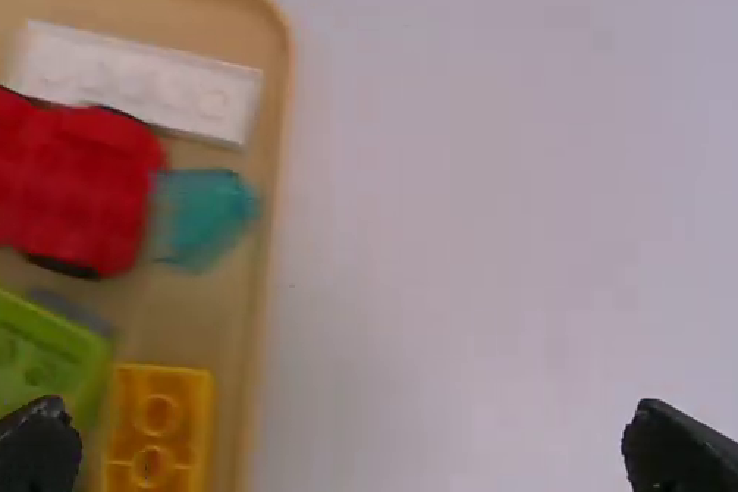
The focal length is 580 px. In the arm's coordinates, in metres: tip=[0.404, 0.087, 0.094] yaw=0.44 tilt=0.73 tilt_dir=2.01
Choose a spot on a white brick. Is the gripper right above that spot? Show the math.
White brick: pixel (137, 81)
Going straight down, the gripper lands at: (346, 405)
Offset right in the image ≈ -0.082 m
Offset up in the image ≈ 0.122 m
Image right, in the arm's axes = (cos(yaw), sin(yaw)) = (cos(0.44), sin(0.44)) = (0.905, 0.426)
Image up, in the arm's axes = (-sin(yaw), cos(yaw)) = (-0.426, 0.905)
Move = offset right × image right + offset up × image up = -0.082 × (0.905, 0.426) + 0.122 × (-0.426, 0.905) = (-0.126, 0.075) m
Target = tip + move = (0.404, 0.087) + (-0.126, 0.075) = (0.278, 0.162) m
Distance to move = √((-0.126)² + 0.075²) = 0.147 m
Lined up (within 0.02 m)? 0.147 ≥ 0.02, so no
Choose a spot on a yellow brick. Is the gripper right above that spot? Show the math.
Yellow brick: pixel (153, 467)
Going straight down, the gripper lands at: (346, 405)
Offset right in the image ≈ -0.063 m
Offset up in the image ≈ -0.019 m
Image right, in the arm's axes = (cos(yaw), sin(yaw)) = (cos(0.44), sin(0.44)) = (0.905, 0.426)
Image up, in the arm's axes = (-sin(yaw), cos(yaw)) = (-0.426, 0.905)
Move = offset right × image right + offset up × image up = -0.063 × (0.905, 0.426) + (-0.019) × (-0.426, 0.905) = (-0.049, -0.044) m
Target = tip + move = (0.404, 0.087) + (-0.049, -0.044) = (0.355, 0.043) m
Distance to move = √((-0.049)² + (-0.044)²) = 0.066 m
Lined up (within 0.02 m)? 0.066 ≥ 0.02, so no
